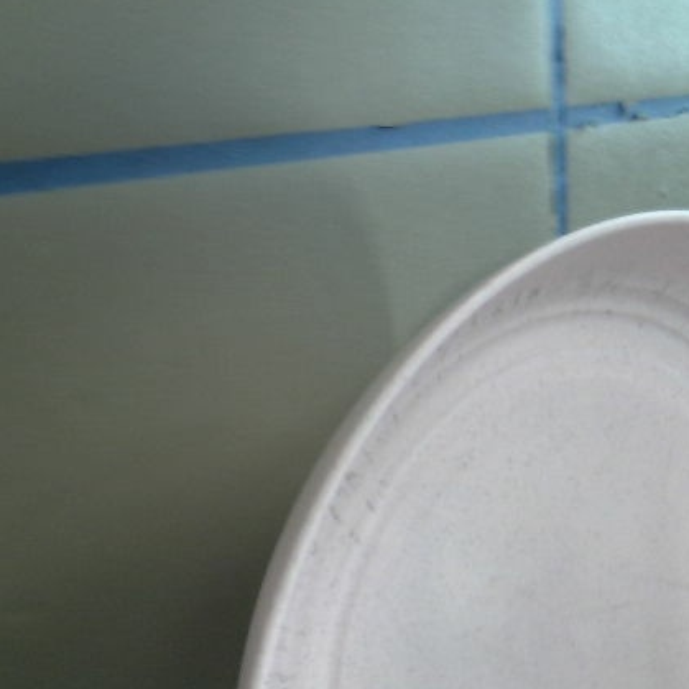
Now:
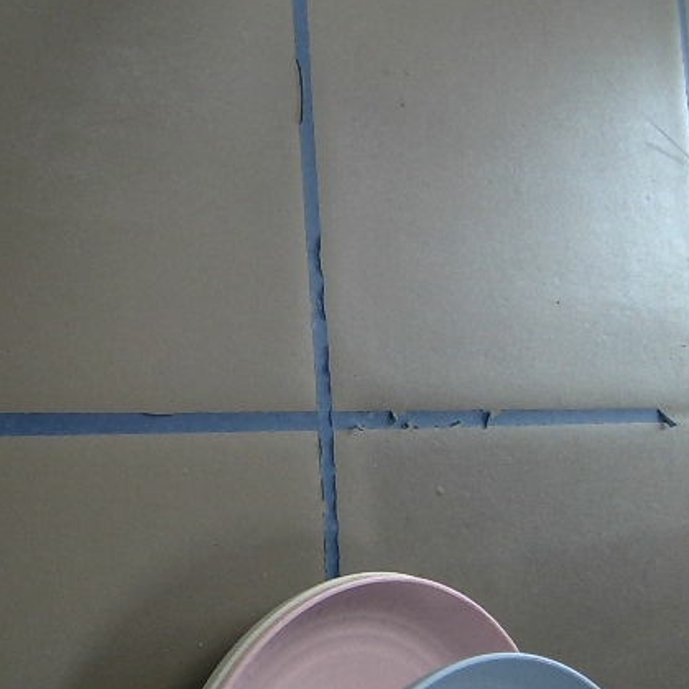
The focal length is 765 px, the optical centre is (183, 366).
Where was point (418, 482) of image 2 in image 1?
[646, 184]
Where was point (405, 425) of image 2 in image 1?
[635, 116]
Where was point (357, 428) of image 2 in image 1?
[587, 123]
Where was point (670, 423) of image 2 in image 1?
out of view
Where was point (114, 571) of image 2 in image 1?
[357, 315]
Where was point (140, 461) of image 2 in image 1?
[374, 185]
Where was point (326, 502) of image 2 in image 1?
[558, 216]
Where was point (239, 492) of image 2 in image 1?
[474, 213]
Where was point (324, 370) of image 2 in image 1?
[556, 55]
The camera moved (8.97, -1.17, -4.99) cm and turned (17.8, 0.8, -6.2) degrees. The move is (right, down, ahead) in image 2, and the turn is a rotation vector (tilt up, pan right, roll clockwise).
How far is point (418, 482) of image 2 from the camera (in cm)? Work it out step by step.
Match in image 1: (646, 184)
Lens distortion: small
Without the rotation = (646, 184) rotated by (-17.8, -0.8, 6.2) degrees = (629, 474)
Parallax in x = 629 − 418 = 211 px
Pixels from centre = 629 − 183 = 446 px
Depth = (focal length × move right − pixels from centre × move ahead) ÷ parallax = (765 × 8.97 − 446 × (-4.99)) ÷ 211 = (6862.05 − (-2225.54)) ÷ 211 = 9087.59 ÷ 211 = 43.1 cm
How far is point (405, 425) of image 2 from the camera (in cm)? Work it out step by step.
Match in image 1: (635, 116)
Lens distortion: small
Without the rotation = (635, 116) rotated by (-17.8, -0.8, 6.2) degrees = (613, 409)
Parallax in x = 613 − 405 = 208 px
Pixels from centre = 613 − 183 = 430 px
Depth = (focal length × move right − pixels from centre × move ahead) ÷ parallax = (765 × 8.97 − 430 × (-4.99)) ÷ 208 = (6862.05 − (-2145.7)) ÷ 208 = 9007.75 ÷ 208 = 43.3 cm
